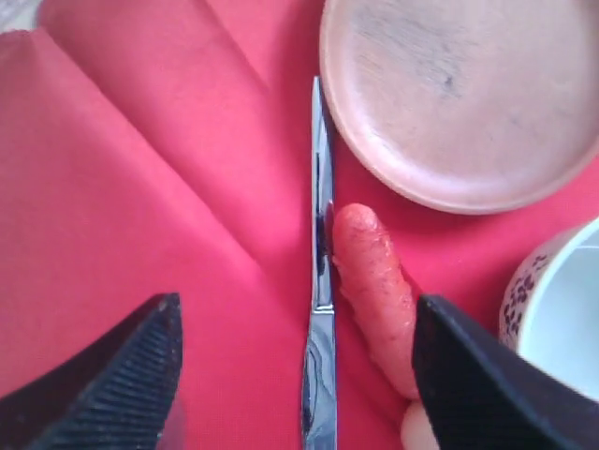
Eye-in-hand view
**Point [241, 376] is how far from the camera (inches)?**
8.7

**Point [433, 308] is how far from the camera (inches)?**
4.2

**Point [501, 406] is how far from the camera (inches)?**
3.0

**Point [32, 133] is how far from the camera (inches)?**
7.8

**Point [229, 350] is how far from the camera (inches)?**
8.6

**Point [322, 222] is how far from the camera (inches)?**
8.7

